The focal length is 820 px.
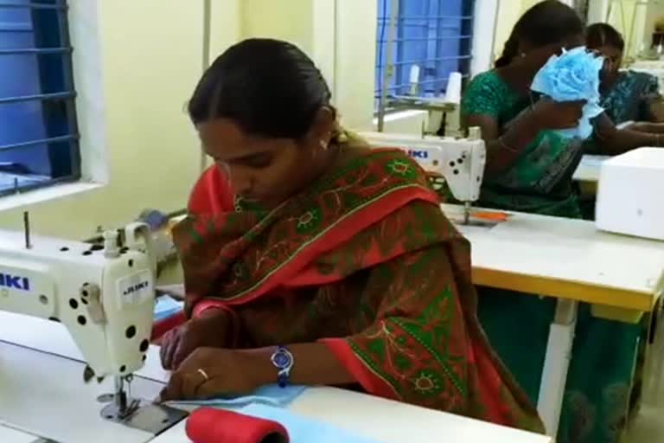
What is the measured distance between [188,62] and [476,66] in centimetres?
233

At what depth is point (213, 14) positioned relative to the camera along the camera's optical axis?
91.0 inches

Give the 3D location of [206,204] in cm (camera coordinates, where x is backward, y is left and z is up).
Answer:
(-133, 21, 3)

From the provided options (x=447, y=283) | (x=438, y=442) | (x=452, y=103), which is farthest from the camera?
(x=452, y=103)

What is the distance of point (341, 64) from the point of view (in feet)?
8.94

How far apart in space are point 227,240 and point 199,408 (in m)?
0.33

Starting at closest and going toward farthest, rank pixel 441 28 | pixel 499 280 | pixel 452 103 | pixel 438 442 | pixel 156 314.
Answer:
1. pixel 438 442
2. pixel 156 314
3. pixel 499 280
4. pixel 452 103
5. pixel 441 28

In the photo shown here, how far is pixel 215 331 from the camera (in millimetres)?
1250

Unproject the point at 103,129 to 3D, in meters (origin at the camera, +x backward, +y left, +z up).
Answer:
(-2.05, 0.57, 0.23)

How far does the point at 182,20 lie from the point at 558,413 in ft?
4.53

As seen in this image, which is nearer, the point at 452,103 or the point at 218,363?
the point at 218,363

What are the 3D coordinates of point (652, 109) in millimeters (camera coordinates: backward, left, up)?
(-3770, -1479, 517)

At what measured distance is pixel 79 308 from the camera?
1000mm

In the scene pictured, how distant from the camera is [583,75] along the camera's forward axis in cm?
188

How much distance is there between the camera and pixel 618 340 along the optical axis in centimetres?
206

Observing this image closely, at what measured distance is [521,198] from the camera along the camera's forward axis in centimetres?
244

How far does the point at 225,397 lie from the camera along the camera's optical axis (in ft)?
3.48

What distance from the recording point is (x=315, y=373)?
1.08 meters

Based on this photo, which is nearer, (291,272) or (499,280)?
(291,272)

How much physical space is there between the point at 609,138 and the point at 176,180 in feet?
5.89

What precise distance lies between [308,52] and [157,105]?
0.54 m

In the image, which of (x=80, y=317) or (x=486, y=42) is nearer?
(x=80, y=317)

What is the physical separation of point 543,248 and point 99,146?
3.69 feet
